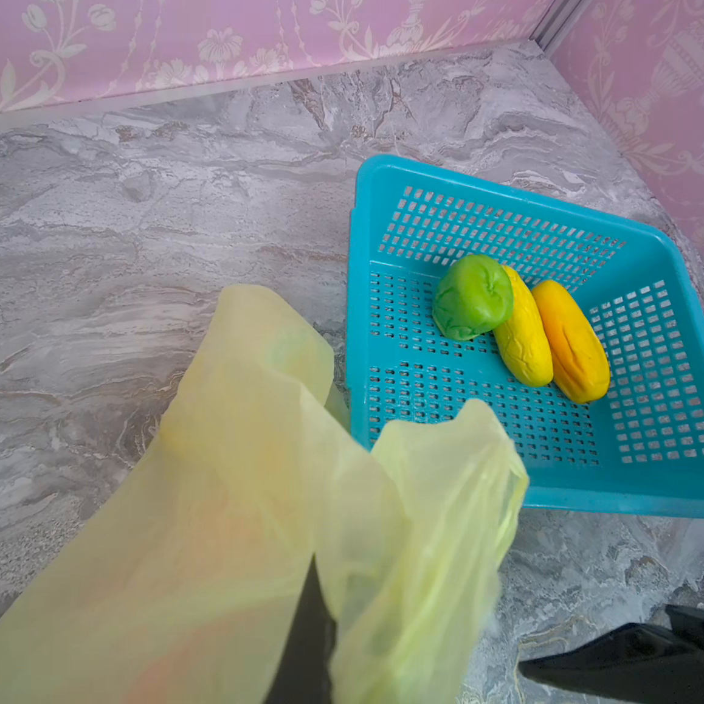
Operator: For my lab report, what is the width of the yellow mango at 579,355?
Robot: 4.6 cm
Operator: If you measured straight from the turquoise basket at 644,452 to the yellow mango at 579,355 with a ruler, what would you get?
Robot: 10.8 cm
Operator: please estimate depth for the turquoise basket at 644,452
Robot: 40.9 cm
